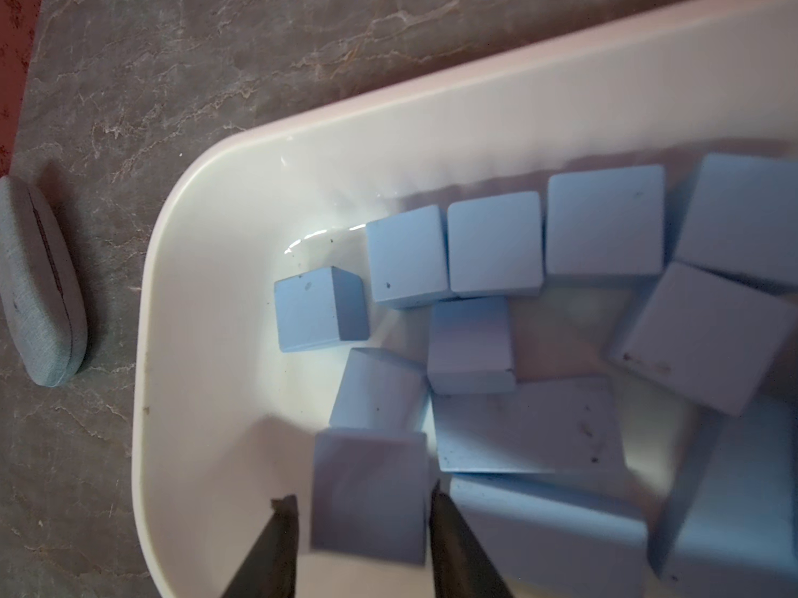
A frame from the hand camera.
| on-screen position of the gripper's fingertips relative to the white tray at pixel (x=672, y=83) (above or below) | below |
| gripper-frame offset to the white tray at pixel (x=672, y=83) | right: 8 cm, up: 10 cm and forward: 4 cm |
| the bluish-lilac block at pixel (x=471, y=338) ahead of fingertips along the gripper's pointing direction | 5 cm |
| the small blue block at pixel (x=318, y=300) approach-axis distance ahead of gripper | 7 cm |
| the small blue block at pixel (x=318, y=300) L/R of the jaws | left |
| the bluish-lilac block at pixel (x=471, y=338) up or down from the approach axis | up |
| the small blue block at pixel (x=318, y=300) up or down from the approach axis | up |
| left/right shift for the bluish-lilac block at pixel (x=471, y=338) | right: 4 cm |
